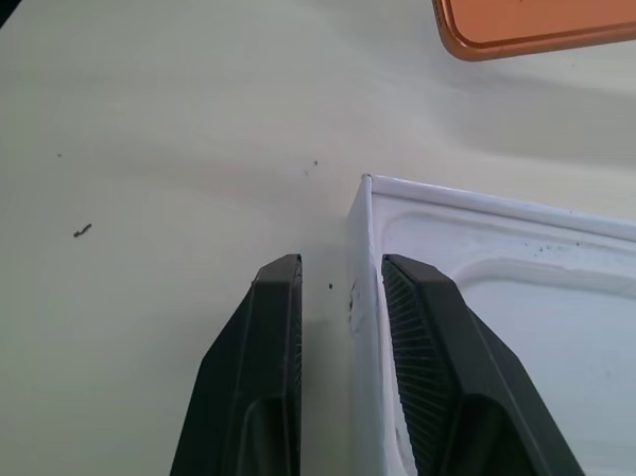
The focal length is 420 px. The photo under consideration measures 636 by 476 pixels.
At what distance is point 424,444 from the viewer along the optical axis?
6.8 cm

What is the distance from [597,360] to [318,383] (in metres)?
0.082

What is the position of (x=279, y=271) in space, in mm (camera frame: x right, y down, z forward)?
(-8, 7, 85)

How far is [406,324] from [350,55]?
15.1 centimetres

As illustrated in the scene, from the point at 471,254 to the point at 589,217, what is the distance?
0.041 meters

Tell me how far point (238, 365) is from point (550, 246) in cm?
10.9

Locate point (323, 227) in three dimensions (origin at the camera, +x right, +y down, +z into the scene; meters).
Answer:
(0.002, -0.003, 0.131)

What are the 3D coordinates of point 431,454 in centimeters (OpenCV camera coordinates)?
(1.8, 3.4, 6.5)

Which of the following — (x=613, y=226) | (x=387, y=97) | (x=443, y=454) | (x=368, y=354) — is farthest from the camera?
(x=387, y=97)

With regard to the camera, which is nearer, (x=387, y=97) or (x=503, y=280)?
(x=503, y=280)

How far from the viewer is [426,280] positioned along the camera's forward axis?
77 millimetres

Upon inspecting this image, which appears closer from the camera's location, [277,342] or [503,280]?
[277,342]

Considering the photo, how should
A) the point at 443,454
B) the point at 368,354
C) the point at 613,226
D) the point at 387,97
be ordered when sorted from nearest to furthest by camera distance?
1. the point at 443,454
2. the point at 368,354
3. the point at 613,226
4. the point at 387,97

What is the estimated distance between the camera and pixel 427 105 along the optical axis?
18.2cm

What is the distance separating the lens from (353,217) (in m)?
0.127

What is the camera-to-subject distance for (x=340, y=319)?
115 mm

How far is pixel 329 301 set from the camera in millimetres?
117

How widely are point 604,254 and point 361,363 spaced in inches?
3.53

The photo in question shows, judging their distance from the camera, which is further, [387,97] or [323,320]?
[387,97]

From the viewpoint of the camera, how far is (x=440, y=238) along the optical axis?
4.91 inches

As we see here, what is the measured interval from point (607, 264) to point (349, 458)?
0.102 metres

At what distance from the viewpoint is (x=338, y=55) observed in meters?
0.189

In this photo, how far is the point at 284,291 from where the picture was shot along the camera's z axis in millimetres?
77
